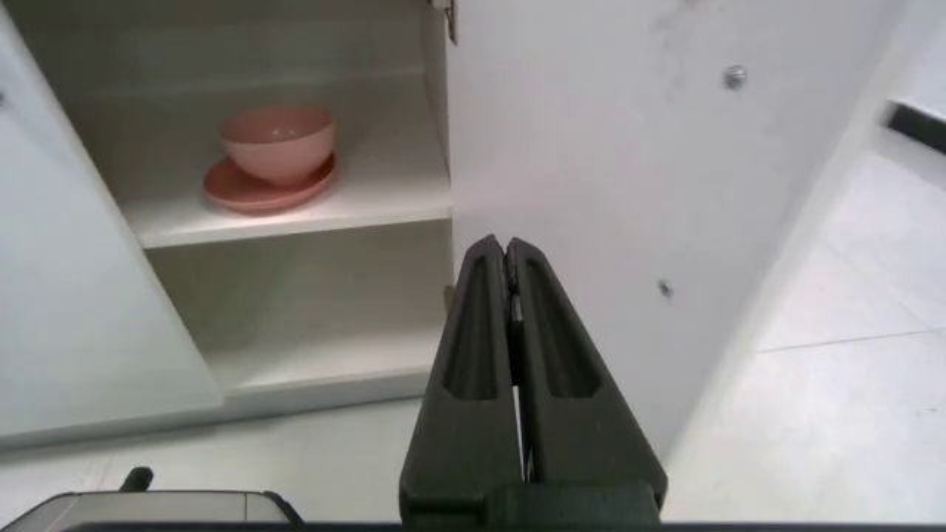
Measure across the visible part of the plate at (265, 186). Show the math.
Real size: about 15.3 cm
Edge pixels: (203, 188), (331, 184)
Size in pixels = sqrt((331 - 203)^2 + (188 - 184)^2) = 128 px
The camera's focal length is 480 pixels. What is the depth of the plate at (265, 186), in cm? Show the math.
Depth = focal length * real size / size in pixels = 480 * 15.3 / 128 = 57.4 cm
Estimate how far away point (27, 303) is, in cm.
54.0
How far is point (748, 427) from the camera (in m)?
0.763
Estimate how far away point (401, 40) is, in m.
0.871
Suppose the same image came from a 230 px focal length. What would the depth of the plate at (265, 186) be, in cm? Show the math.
Depth = focal length * real size / size in pixels = 230 * 15.3 / 128 = 27.5 cm
